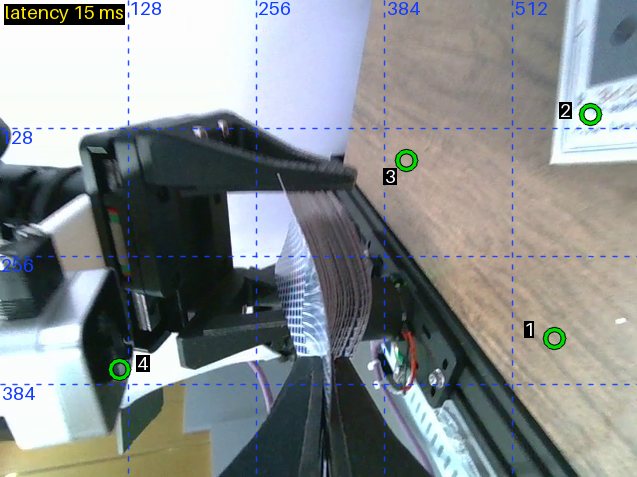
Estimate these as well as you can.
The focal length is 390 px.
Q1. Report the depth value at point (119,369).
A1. Roughly 13.4cm

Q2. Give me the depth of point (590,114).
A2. Roughly 18.3cm

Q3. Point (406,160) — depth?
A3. Roughly 39.3cm

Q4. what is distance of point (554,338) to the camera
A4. Roughly 22.9cm

